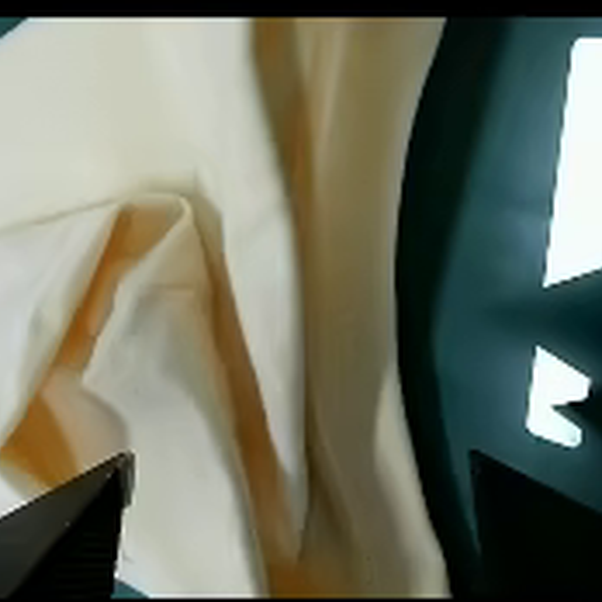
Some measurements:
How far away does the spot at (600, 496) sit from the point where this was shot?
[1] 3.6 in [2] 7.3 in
[2]
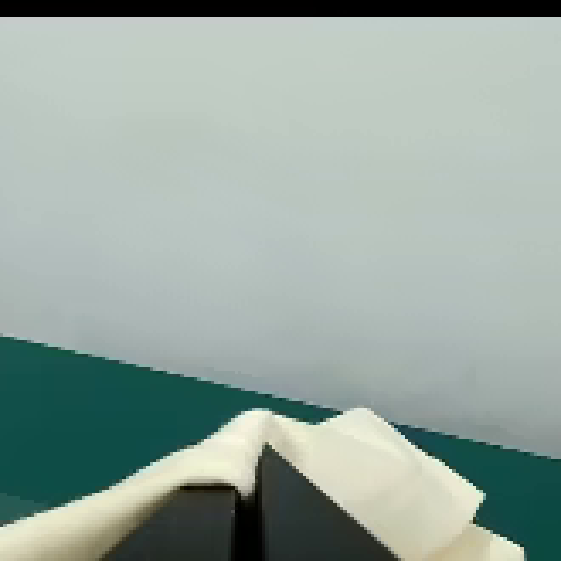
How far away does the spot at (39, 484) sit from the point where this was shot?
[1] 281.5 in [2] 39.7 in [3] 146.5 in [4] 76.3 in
[2]
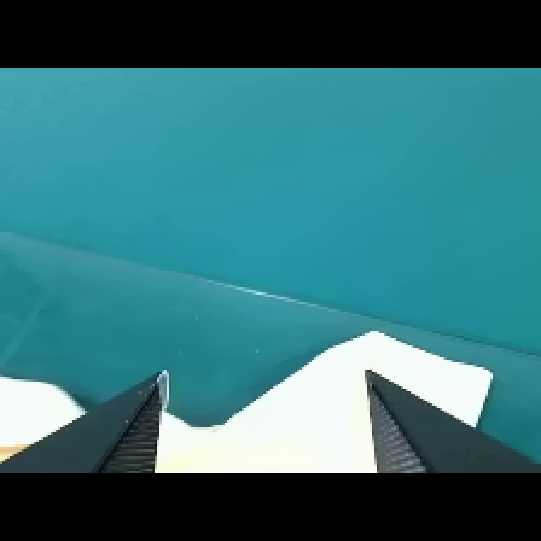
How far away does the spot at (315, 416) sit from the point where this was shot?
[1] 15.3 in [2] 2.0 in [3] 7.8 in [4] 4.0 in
[1]
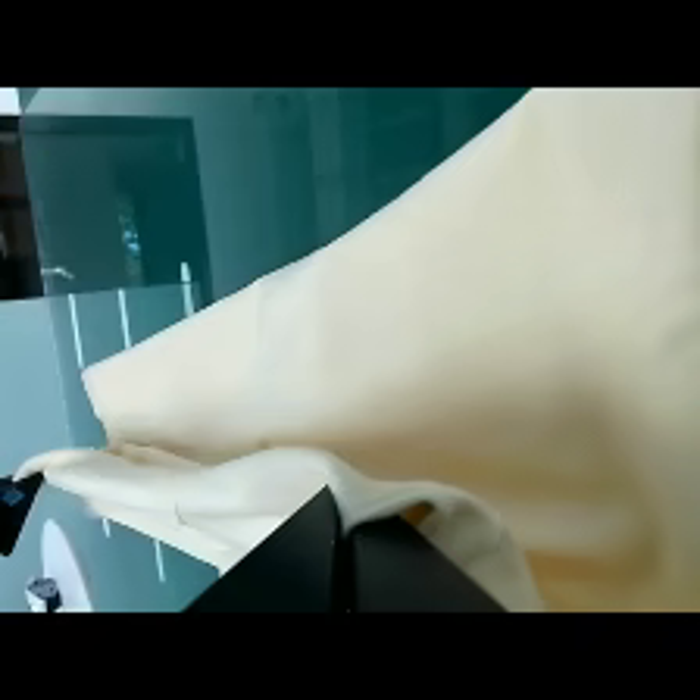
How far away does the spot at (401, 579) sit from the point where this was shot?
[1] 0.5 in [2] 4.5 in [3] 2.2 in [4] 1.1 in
[2]
